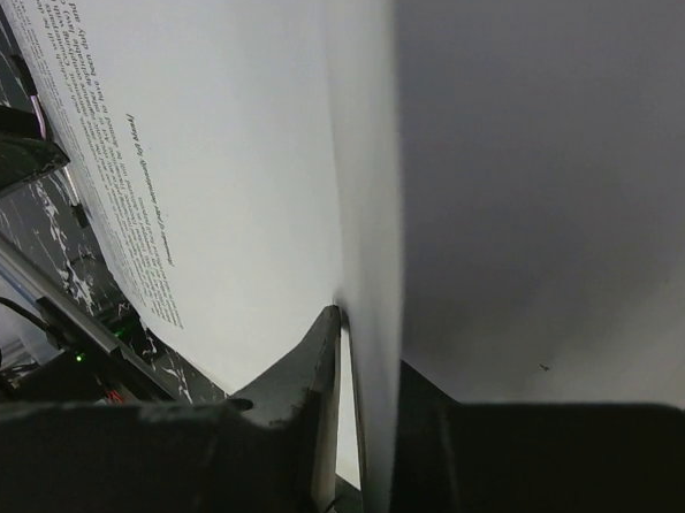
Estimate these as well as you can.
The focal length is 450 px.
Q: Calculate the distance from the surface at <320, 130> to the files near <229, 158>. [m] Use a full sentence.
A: The vector from the surface at <320, 130> to the files near <229, 158> has a length of 0.045 meters.
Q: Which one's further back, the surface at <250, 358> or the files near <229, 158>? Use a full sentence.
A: Of the surface at <250, 358> and the files near <229, 158>, the one with the larger depth is the surface at <250, 358>.
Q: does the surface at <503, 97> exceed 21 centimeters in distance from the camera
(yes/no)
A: no
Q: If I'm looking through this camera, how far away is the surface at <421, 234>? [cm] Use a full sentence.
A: The distance from the camera to the surface at <421, 234> is 13.9 centimeters.
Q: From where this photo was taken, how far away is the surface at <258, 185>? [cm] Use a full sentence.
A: The depth of the surface at <258, 185> is 16.7 centimeters.
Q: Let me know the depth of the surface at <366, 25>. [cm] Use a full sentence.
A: From the viewpoint of this photo, the surface at <366, 25> is 11.8 centimeters away.
